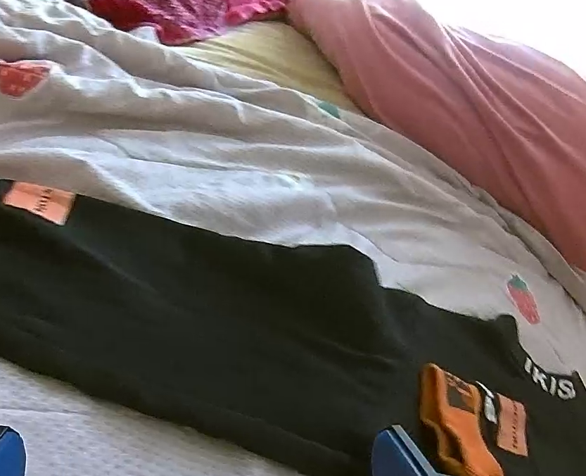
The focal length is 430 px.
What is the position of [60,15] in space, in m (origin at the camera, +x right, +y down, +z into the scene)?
(-0.218, -0.243, 0.359)

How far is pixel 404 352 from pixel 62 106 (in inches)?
12.71

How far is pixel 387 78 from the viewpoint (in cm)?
58.3

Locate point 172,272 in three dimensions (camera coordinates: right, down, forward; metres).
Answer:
(-0.072, 0.020, 0.251)

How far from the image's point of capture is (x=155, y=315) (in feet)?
0.73

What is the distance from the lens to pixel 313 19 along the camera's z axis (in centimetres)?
74.4

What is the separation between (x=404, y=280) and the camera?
1.197 ft

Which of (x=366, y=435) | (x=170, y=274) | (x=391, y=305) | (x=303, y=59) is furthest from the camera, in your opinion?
(x=303, y=59)

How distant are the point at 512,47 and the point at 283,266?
558 mm

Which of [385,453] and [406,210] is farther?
[406,210]

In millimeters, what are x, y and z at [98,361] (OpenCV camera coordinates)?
(-93, 58, 187)

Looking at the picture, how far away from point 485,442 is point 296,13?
0.86 m

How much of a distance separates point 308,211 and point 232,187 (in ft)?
0.22

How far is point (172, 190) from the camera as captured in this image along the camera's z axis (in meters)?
0.31

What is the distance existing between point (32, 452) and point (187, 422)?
7.4 cm

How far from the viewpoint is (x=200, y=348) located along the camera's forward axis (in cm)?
21.8

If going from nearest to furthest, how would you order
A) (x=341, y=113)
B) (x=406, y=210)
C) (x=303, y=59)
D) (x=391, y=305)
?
(x=391, y=305)
(x=406, y=210)
(x=341, y=113)
(x=303, y=59)

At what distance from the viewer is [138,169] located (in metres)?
0.31

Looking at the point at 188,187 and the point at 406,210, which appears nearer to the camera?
the point at 188,187

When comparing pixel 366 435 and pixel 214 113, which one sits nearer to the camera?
pixel 366 435

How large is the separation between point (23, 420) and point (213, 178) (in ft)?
0.78

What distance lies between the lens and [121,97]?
13.33 inches

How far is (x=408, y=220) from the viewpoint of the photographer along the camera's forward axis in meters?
0.44
